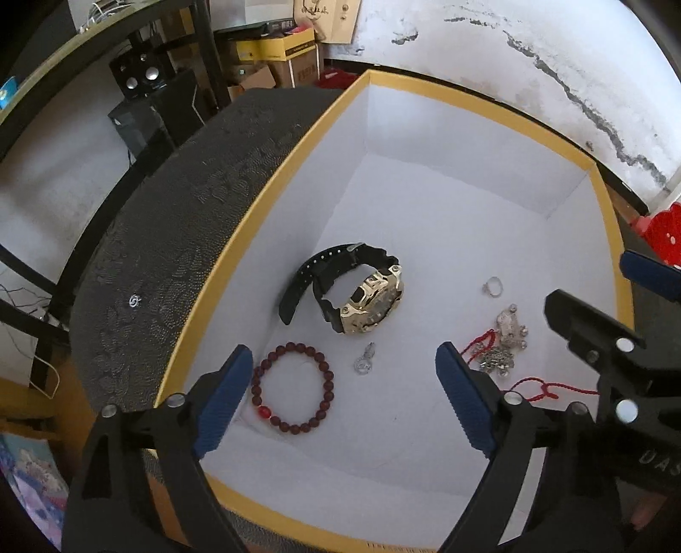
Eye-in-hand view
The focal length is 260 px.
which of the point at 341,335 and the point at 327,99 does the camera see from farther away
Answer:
the point at 327,99
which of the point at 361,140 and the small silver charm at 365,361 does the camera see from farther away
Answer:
the point at 361,140
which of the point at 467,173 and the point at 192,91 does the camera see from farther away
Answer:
the point at 192,91
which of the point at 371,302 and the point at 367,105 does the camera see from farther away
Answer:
the point at 367,105
